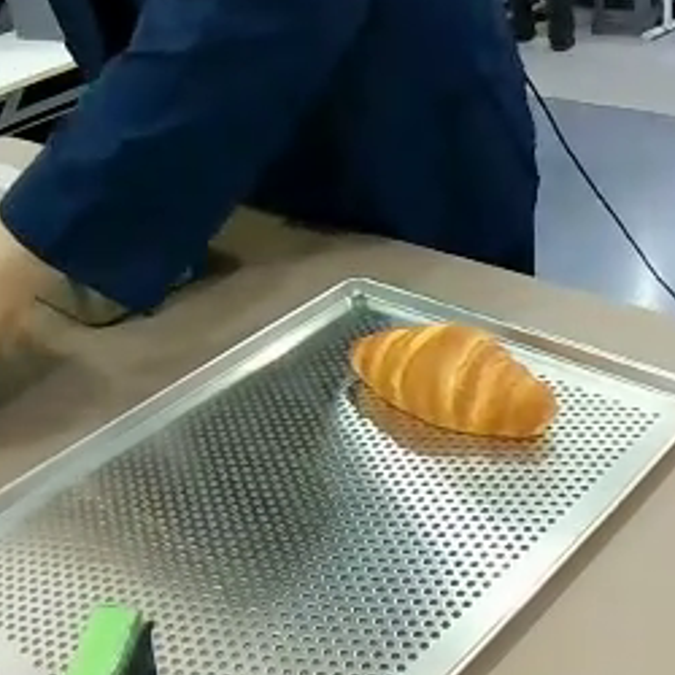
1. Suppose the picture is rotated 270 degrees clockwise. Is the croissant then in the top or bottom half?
top
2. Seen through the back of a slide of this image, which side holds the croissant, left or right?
left
